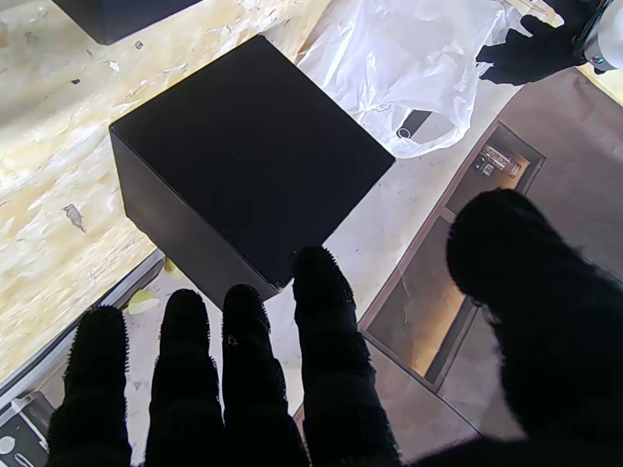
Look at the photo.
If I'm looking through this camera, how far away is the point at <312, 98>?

That's 267 millimetres.

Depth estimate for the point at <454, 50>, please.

It's roughly 348 millimetres from the lens.

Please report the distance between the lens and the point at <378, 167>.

Roughly 269 millimetres from the viewpoint.

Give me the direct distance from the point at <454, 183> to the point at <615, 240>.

roughly 389 millimetres

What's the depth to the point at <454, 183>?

I'd estimate 793 millimetres.

